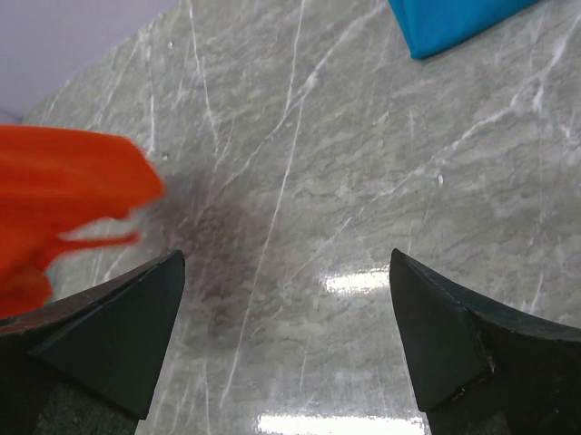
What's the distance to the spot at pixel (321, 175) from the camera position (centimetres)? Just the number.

35.4

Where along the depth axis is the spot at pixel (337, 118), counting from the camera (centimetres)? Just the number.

36.1

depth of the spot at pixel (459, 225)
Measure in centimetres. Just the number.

27.7

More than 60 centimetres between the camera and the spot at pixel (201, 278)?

no

